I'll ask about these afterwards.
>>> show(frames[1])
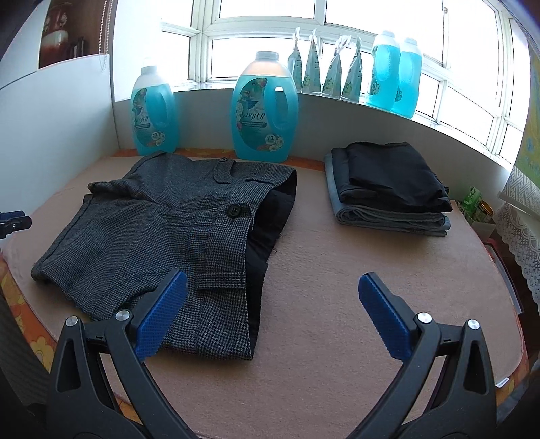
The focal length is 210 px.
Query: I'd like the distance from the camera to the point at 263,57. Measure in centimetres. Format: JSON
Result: {"answer_cm": 37.1}
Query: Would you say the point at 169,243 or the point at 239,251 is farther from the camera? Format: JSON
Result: {"answer": "point at 169,243"}
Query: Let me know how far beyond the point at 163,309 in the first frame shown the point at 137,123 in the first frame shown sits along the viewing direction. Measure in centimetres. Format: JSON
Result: {"answer_cm": 40.3}
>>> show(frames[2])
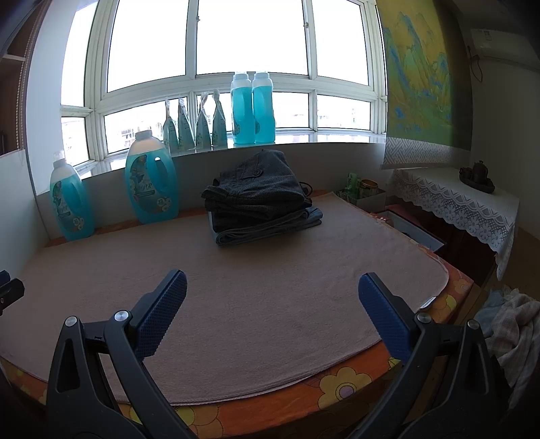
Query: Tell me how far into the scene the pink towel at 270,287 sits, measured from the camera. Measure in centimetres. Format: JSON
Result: {"answer_cm": 33.0}
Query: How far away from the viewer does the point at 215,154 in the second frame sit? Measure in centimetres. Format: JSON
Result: {"answer_cm": 63.0}
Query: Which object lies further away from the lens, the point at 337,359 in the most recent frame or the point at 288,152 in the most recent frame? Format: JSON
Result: {"answer": "point at 288,152 in the most recent frame"}
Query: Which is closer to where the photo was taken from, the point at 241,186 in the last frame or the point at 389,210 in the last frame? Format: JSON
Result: {"answer": "point at 241,186 in the last frame"}
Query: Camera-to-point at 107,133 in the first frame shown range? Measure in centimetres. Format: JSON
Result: {"answer_cm": 54.0}
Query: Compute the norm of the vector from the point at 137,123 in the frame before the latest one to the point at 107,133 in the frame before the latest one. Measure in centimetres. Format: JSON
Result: {"answer_cm": 21.2}
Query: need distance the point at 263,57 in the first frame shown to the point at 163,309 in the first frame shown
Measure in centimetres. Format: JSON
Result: {"answer_cm": 49.0}
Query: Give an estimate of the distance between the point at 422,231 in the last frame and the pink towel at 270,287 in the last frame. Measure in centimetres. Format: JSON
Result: {"answer_cm": 59.6}
